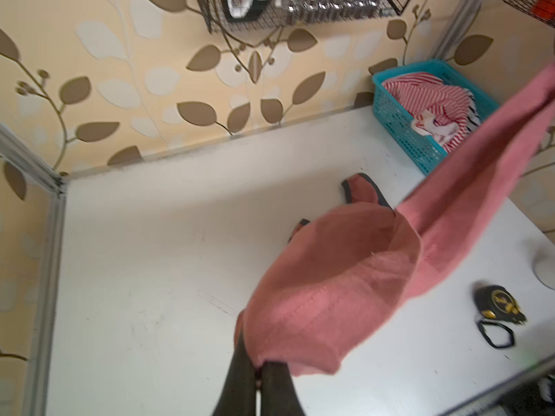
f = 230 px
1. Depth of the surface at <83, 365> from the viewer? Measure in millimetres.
408 millimetres.
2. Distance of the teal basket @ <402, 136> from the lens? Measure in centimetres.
69.4 centimetres.
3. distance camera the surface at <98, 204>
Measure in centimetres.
56.4 centimetres.
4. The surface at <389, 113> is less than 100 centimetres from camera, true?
Yes.
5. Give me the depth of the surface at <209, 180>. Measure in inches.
24.4 inches.
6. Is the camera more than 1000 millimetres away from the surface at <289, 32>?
No.
